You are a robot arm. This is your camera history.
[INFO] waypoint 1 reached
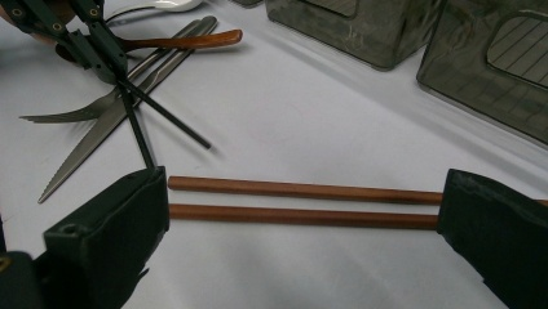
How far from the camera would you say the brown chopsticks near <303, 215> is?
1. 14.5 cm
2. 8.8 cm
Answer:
1.
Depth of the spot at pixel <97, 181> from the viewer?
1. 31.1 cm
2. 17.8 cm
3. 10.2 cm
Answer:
2.
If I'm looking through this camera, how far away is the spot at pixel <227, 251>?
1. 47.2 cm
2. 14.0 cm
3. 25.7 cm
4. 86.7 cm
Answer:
2.
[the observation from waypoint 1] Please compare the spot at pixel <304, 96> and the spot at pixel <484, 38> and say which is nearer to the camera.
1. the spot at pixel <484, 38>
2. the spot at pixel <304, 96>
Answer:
1.
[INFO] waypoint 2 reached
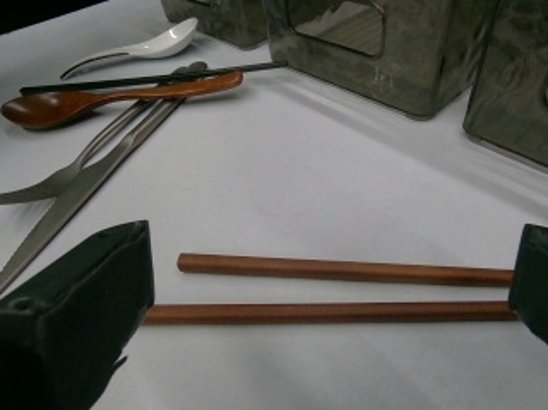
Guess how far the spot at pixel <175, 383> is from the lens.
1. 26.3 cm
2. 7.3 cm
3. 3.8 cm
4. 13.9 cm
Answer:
4.
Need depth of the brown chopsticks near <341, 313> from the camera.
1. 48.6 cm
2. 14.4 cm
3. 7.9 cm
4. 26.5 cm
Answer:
2.
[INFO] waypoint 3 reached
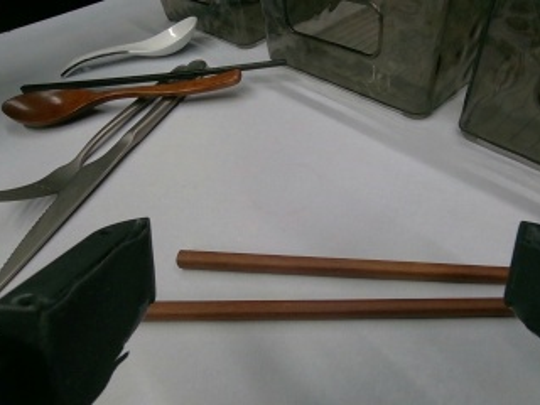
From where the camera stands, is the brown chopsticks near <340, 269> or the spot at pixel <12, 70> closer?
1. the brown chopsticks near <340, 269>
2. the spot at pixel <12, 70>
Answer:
1.
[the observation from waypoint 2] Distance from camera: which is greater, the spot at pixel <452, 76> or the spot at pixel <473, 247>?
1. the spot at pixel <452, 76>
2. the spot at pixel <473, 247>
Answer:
1.
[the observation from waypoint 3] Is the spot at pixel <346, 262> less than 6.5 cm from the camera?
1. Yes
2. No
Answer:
2.
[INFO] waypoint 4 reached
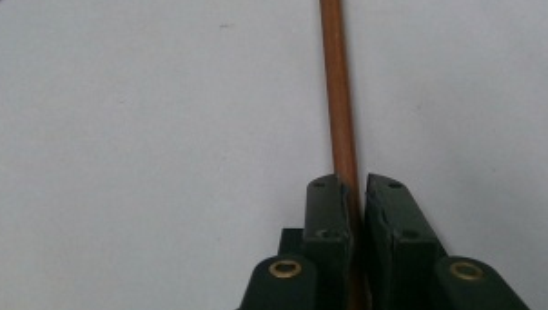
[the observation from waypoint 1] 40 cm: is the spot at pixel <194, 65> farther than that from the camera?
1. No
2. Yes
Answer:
1.
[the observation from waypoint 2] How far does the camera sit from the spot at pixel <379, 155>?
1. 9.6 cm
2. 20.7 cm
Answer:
2.
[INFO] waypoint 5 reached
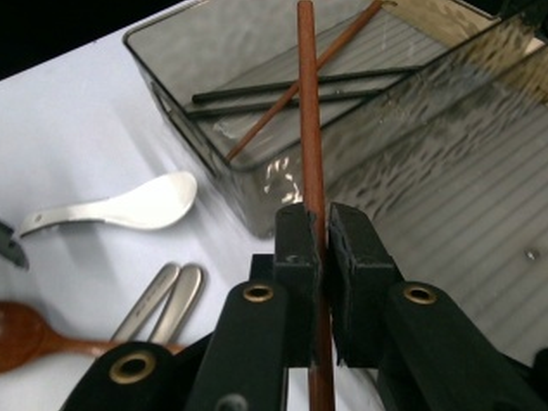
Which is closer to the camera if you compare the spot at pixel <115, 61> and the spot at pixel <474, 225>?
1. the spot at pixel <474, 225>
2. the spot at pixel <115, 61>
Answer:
1.
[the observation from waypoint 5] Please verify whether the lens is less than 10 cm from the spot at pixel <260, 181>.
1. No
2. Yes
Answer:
1.
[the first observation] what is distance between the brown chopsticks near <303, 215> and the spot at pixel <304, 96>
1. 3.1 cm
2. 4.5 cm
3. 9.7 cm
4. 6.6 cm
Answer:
3.
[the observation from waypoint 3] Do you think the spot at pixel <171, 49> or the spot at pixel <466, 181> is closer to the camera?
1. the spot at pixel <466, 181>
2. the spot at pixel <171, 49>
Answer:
1.
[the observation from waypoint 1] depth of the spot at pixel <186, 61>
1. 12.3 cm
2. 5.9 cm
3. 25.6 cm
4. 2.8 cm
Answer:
3.
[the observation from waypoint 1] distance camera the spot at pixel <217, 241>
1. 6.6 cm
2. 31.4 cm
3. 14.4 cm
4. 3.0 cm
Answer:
3.
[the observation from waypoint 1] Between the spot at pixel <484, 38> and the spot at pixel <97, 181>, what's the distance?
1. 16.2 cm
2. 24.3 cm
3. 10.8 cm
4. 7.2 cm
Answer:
2.
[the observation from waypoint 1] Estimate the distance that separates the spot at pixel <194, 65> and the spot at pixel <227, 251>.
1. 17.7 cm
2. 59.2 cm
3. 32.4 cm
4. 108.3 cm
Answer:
1.
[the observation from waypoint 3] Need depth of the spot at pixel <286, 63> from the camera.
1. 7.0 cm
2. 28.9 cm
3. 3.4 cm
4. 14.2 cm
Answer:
2.
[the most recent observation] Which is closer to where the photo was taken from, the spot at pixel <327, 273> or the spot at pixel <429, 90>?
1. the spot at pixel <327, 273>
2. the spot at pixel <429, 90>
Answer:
1.
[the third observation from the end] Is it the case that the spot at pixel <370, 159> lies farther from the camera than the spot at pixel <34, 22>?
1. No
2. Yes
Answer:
1.
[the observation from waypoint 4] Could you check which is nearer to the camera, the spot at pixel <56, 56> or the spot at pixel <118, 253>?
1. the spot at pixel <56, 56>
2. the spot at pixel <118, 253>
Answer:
2.
